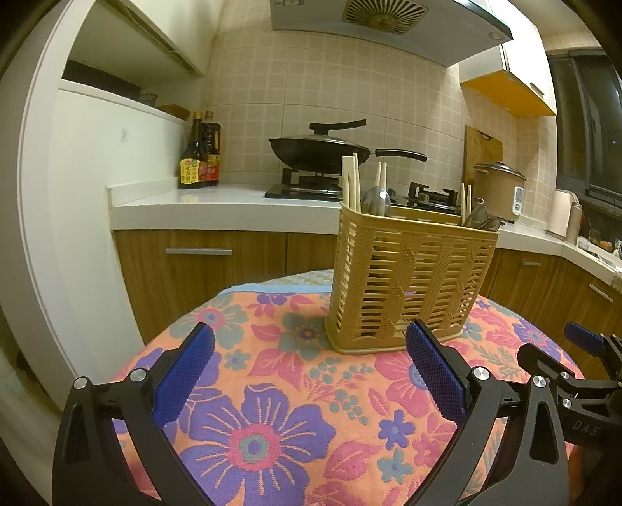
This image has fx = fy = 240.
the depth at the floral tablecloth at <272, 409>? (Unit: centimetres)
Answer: 16.6 cm.
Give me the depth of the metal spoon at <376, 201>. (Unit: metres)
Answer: 0.243 m.
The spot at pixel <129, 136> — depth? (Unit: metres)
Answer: 0.395 m.
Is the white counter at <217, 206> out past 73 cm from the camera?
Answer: No.
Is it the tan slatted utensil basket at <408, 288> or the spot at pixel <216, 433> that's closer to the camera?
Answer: The spot at pixel <216, 433>.
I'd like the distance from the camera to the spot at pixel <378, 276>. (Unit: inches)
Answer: 8.2 in.
